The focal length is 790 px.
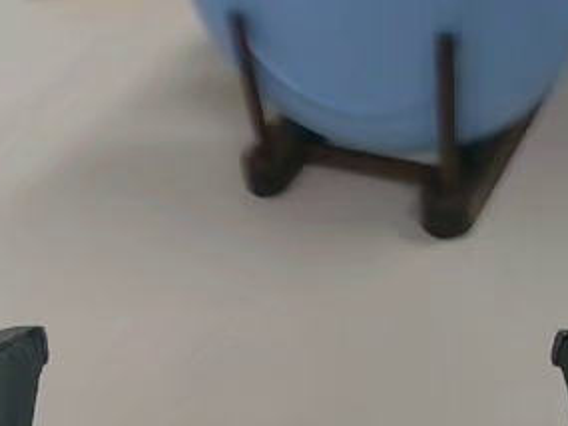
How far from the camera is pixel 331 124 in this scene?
34.5 cm

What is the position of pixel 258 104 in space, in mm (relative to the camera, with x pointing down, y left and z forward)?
(-48, 12, 357)

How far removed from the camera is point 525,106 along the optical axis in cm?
31.7

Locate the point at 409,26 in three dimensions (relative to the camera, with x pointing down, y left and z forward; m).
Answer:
(-0.068, -0.046, 0.299)

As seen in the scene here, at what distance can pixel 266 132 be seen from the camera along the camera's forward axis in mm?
373

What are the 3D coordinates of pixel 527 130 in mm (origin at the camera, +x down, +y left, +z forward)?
(-39, -115, 386)

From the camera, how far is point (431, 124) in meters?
0.324

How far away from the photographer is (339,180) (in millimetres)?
384

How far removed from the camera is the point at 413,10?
0.294m

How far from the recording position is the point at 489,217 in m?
0.349

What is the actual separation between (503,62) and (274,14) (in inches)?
3.55

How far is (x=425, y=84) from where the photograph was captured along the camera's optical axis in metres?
0.312

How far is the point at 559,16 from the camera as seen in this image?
0.948 ft
